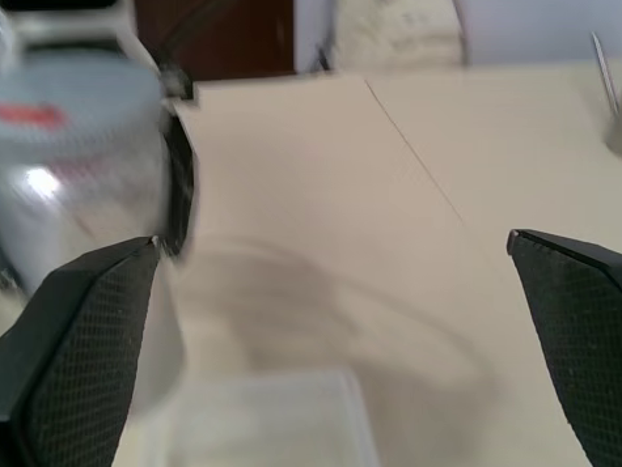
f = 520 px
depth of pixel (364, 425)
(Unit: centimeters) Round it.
28 cm.

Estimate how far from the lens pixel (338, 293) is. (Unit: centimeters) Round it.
37 cm.

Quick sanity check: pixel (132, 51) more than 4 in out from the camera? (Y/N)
Y.

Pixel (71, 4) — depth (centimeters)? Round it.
16 cm.

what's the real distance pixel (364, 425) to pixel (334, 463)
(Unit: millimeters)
26 mm.

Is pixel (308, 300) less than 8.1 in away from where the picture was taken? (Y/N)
N.

